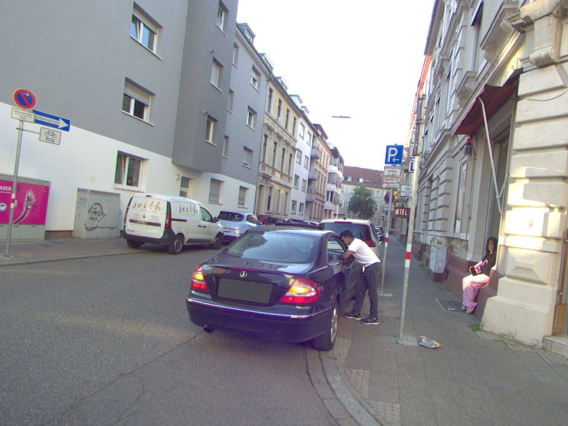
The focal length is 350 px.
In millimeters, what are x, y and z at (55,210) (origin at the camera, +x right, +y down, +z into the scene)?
(-6969, -62, 11133)

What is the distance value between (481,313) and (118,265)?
7799 mm

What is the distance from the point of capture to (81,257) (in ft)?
29.7

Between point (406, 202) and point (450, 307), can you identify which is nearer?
point (450, 307)

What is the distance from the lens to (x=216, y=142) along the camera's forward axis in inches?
714

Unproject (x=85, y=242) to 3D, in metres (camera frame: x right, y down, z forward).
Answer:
(-6.16, 0.90, 11.22)

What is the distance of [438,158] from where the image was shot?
44.9 ft

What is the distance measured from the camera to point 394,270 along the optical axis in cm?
1230

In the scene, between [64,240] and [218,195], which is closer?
[64,240]

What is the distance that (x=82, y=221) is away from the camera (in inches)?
461

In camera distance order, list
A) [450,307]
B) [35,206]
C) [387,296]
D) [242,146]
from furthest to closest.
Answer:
[242,146]
[35,206]
[387,296]
[450,307]

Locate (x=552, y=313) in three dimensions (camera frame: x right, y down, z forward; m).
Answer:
(3.66, 1.31, 4.55)

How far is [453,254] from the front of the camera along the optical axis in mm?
9872

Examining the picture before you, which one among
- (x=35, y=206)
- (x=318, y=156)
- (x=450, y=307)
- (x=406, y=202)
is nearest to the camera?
(x=450, y=307)

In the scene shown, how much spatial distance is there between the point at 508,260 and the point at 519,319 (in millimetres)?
852

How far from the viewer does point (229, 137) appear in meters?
21.8

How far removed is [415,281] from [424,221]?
25.0ft

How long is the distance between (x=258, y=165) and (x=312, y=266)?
76.5 feet

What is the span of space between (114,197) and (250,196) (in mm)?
13649

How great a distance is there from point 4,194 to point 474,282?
1110 centimetres

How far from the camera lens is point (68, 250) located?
9.92 meters

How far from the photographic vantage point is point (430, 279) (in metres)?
10.6

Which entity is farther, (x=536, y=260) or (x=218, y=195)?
(x=218, y=195)
